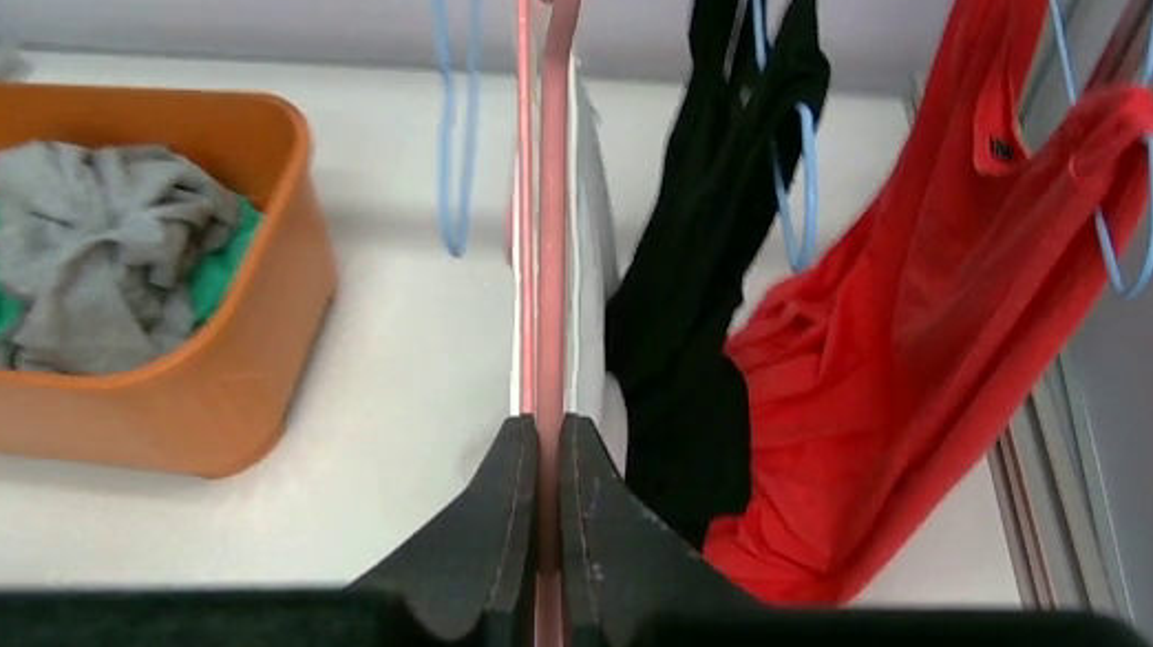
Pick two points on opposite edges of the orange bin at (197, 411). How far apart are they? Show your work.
Real size ≈ 29.6 cm
Edges: (81, 459), (96, 87)
Apparent size = √((96 − 81)² + (459 − 87)²) = 372 px
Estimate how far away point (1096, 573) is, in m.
0.537
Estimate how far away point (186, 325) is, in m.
0.662
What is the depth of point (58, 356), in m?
0.605
